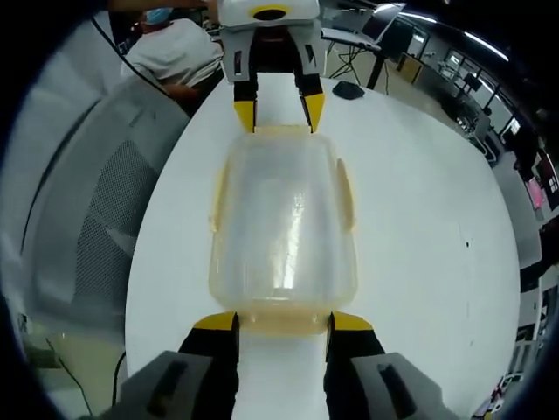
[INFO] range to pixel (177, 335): 16.5 cm
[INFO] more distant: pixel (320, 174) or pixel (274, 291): Pixel (320, 174)
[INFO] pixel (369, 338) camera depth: 6.8 cm
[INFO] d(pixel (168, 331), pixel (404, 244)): 33.9 cm
